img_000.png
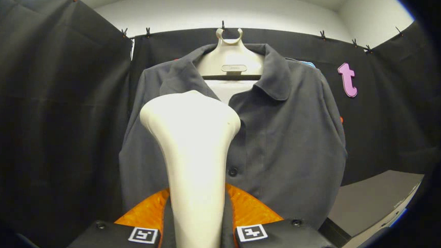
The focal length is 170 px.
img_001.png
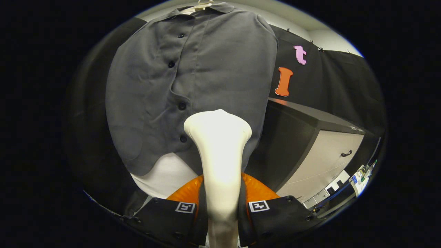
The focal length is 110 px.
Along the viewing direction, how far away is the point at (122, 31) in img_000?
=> 1022 millimeters
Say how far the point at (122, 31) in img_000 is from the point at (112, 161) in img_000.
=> 1186 millimeters
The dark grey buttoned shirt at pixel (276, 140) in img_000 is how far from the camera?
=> 292 millimeters
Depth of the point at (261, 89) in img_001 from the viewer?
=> 214 millimeters
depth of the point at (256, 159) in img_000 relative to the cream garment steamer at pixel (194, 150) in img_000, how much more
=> 170 millimeters
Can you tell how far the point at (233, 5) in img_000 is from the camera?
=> 1542 millimeters
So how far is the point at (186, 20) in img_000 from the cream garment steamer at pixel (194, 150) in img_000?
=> 1950 millimeters
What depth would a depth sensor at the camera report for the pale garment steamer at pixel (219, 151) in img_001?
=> 118 millimeters
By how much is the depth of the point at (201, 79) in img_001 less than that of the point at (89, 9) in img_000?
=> 334 millimeters
